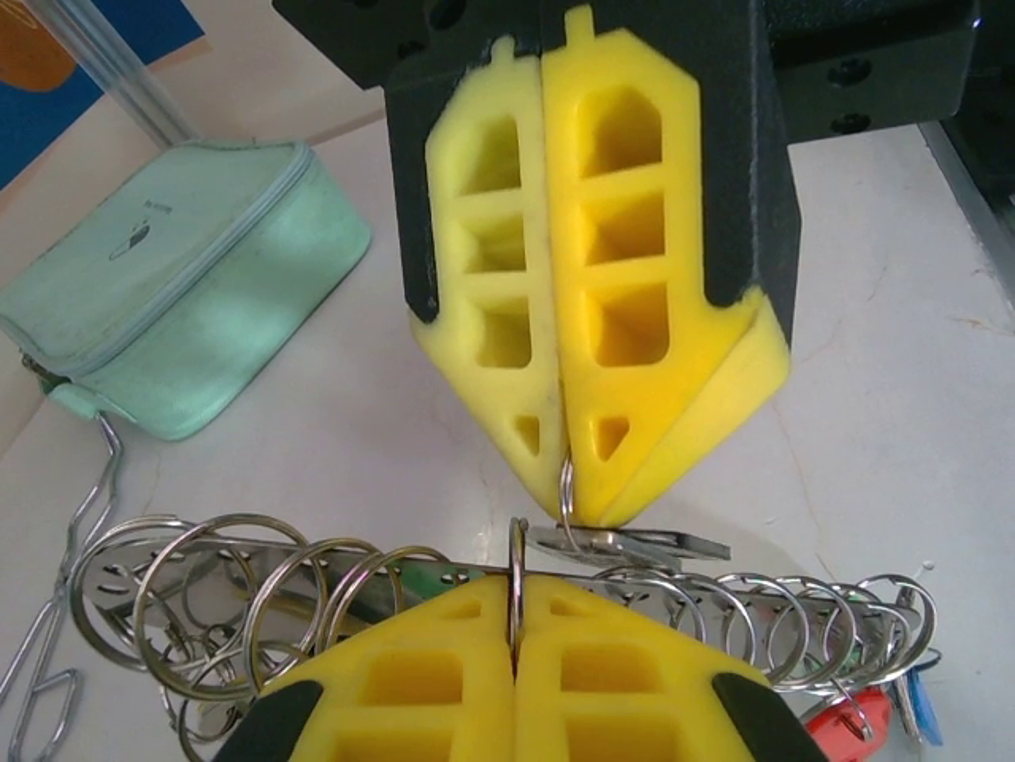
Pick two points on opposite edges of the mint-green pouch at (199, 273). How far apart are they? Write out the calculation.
Physical span ~ 24.2 cm
Edges: (55, 399), (322, 167)
Span in the image = sqrt((322 - 55)**2 + (399 - 167)**2) = 354 px
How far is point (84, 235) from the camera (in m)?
0.517
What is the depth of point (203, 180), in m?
0.474
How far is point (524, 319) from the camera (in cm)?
9.0
